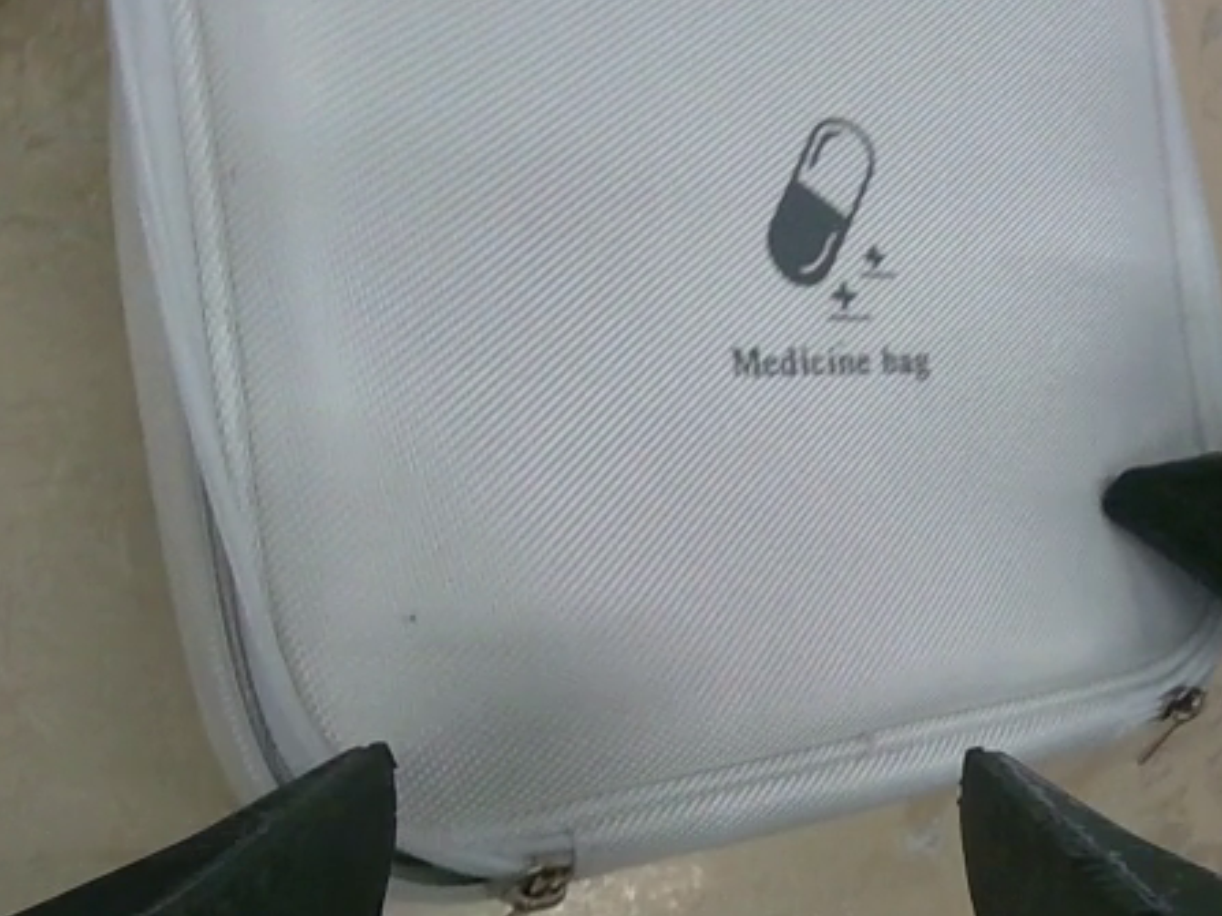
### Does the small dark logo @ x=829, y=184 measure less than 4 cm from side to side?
yes

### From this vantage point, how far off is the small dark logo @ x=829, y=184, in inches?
roughly 9.0 in

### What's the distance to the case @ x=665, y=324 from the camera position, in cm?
roughly 20.7 cm

